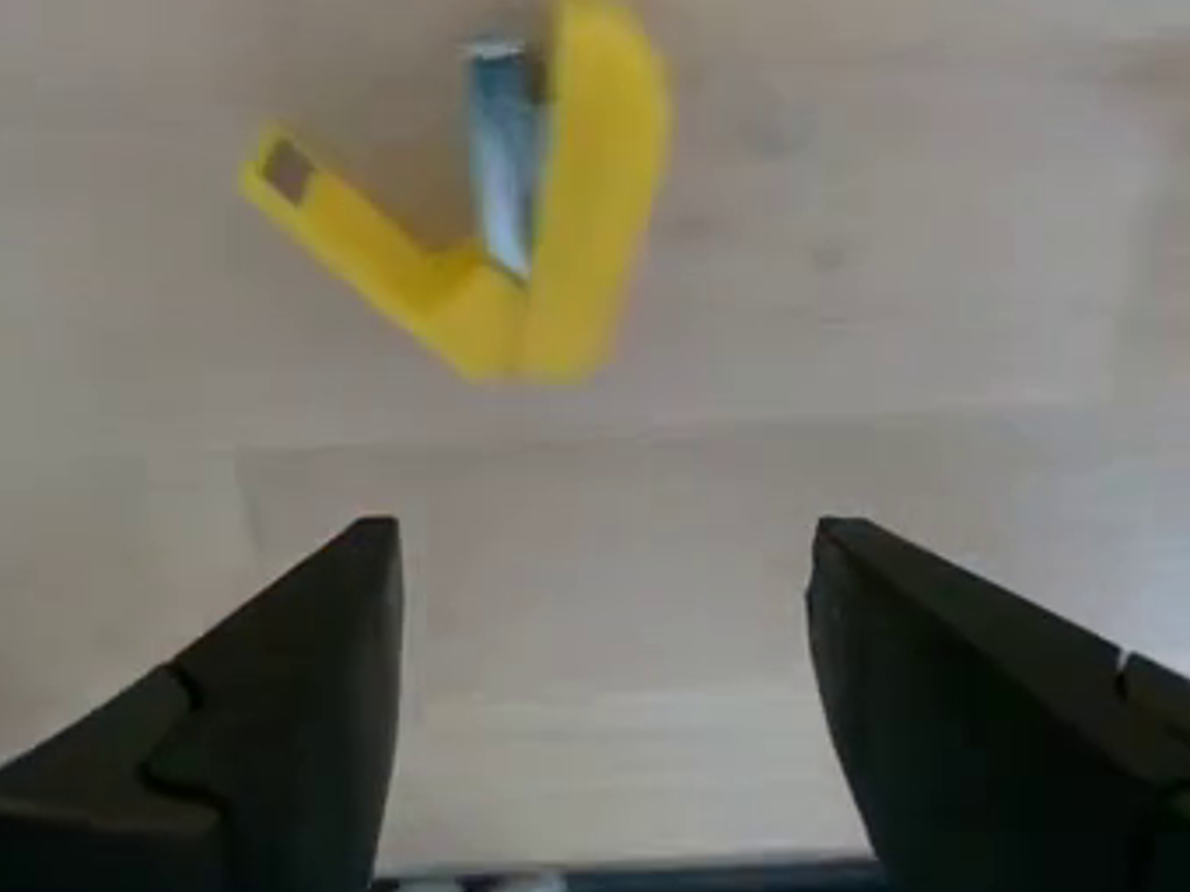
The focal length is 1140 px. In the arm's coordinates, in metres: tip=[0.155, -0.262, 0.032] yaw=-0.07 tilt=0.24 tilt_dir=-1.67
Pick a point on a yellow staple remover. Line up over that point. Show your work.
Yellow staple remover: pixel (491, 194)
Going straight down, the gripper lands at: (578, 349)
Gap right in the picture: about -0.010 m
Gap up in the picture: about 0.024 m
Picture right, in the arm's axes = (cos(yaw), sin(yaw)) = (cos(-0.07), sin(-0.07)) = (0.998, -0.070)
Picture up, in the arm's axes = (-sin(yaw), cos(yaw)) = (0.070, 0.998)
Move = gap right * picture right + gap up * picture up = -0.010 * (0.998, -0.070) + 0.024 * (0.070, 0.998) = (-0.008, 0.025) m
New position = tip + move = (0.155, -0.262) + (-0.008, 0.025) = (0.147, -0.237) m
Distance to move = sqrt((-0.008)^2 + 0.025^2) = 0.026 m
Lined up already (within 0.02 m)? 0.026 >= 0.02, so no
